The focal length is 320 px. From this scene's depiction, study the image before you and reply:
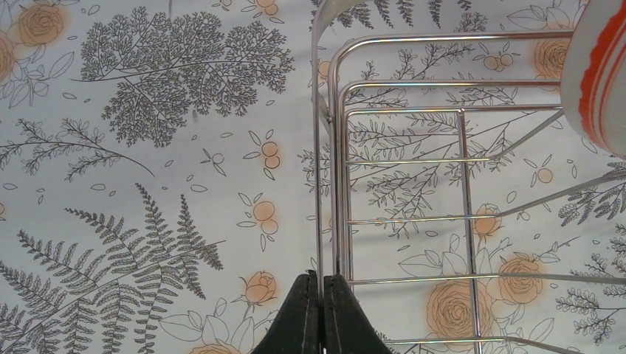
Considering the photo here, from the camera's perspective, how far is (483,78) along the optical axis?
20.0 cm

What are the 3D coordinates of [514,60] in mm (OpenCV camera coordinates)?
(128, -74, 202)

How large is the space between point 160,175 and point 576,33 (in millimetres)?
200

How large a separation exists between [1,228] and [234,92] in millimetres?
157

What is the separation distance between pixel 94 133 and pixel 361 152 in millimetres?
162

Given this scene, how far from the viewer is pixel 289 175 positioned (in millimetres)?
191

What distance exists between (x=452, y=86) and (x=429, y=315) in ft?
0.458

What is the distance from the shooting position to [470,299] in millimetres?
186

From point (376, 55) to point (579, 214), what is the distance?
0.157 metres

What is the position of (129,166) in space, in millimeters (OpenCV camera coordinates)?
(-111, -6, 190)

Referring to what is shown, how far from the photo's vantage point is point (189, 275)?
0.184 m

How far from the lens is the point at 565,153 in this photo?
19.6cm

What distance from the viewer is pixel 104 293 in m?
0.182

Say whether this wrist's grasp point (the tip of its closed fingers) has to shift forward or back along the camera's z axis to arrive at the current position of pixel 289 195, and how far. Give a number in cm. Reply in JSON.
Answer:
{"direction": "forward", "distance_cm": 9.5}

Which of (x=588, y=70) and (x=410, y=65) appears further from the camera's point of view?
(x=410, y=65)

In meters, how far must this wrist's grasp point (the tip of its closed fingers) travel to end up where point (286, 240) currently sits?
0.094

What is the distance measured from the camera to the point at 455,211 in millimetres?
191

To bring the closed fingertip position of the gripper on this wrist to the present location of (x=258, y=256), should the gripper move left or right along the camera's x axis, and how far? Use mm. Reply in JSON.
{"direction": "left", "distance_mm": 35}

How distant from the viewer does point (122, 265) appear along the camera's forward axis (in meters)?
0.184

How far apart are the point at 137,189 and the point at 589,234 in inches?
10.74

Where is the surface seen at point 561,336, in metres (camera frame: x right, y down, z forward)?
(0.144, 0.094, 0.185)

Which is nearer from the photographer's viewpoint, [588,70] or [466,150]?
[588,70]

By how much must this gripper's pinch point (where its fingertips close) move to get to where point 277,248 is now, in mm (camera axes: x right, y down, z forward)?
(-23, 8, 92)

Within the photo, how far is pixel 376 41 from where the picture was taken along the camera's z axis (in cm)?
20.1
